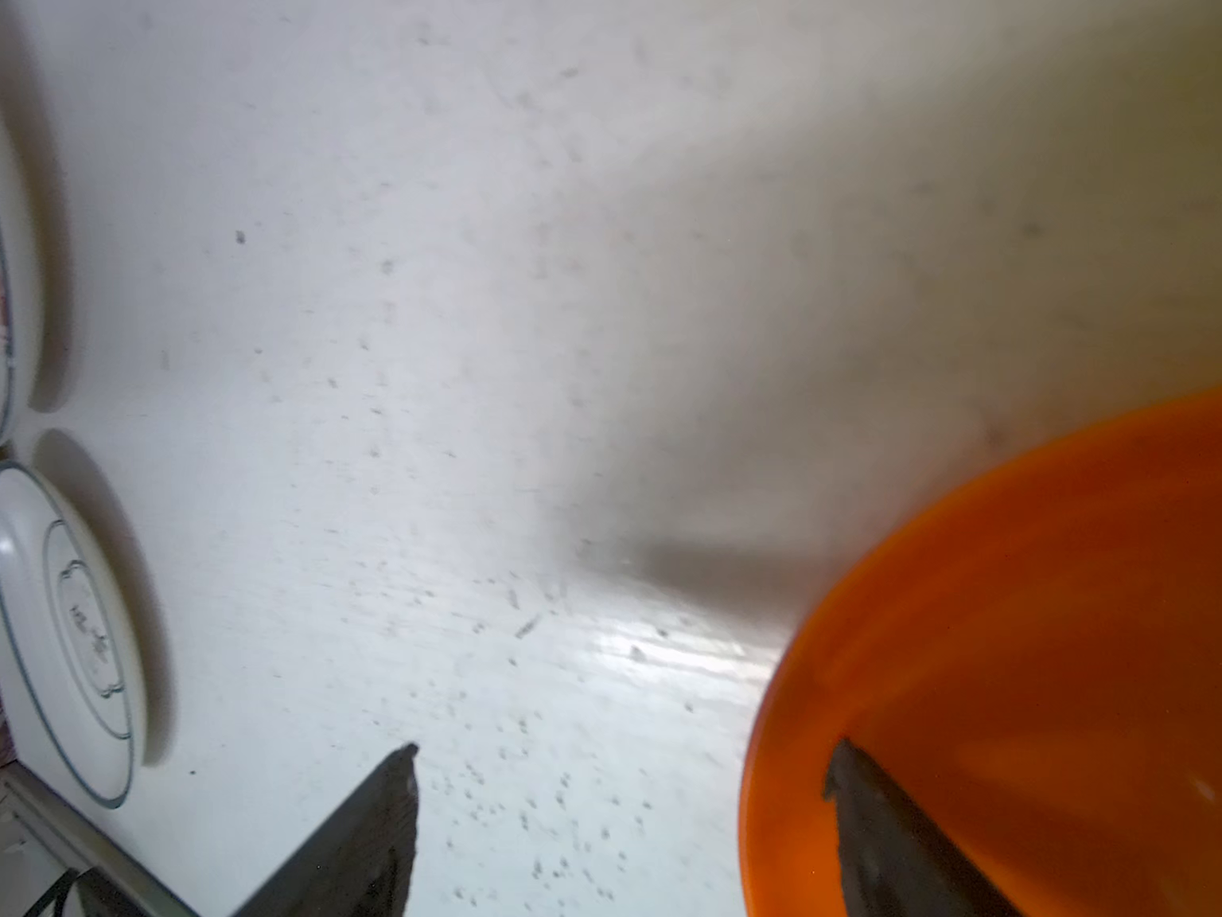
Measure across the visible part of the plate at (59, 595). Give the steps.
Real size ≈ 16.8 cm
Edges: (13, 462), (125, 797)
Size in pixels = √((125 − 13)² + (797 − 462)²) = 353 px
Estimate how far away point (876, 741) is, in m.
0.093
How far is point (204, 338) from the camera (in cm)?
19.1
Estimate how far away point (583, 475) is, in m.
0.121
